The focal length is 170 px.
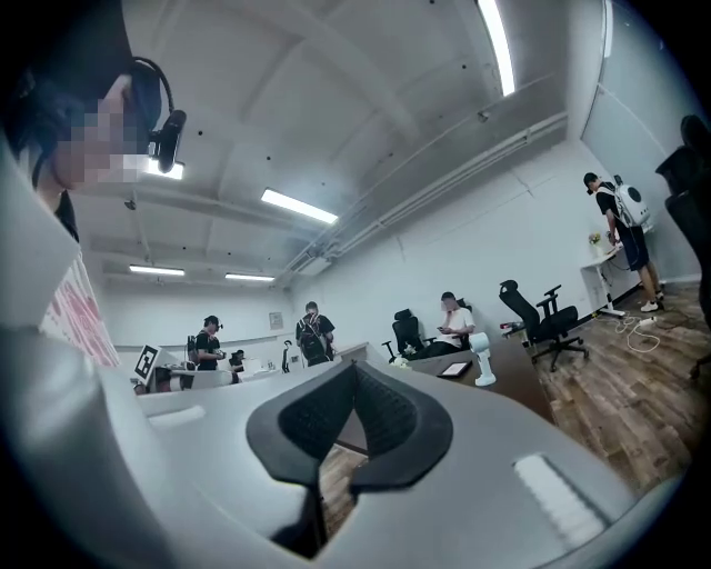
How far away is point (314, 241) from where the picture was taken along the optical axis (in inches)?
130.21

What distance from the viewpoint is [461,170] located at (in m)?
2.006

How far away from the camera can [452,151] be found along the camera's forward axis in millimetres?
2470

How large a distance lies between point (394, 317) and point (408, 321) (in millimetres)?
301

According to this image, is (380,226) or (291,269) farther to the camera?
(291,269)

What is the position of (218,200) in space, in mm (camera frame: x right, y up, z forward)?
(-2367, 1335, 2267)

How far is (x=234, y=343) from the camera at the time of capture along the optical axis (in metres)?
4.005

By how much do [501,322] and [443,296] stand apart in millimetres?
1029

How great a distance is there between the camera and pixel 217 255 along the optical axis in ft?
11.302

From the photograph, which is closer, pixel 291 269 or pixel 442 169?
pixel 442 169

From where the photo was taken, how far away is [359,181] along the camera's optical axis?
307.9 centimetres

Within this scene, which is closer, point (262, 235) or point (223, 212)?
point (223, 212)

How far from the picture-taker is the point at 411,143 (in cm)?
250.5

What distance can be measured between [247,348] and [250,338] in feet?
1.026

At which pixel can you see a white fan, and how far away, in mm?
(482, 360), 457 mm

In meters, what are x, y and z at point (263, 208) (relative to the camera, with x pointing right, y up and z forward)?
(-1.808, 1.372, 2.934)

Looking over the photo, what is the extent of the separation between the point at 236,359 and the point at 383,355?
12.519ft

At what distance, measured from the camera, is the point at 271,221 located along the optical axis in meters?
3.222
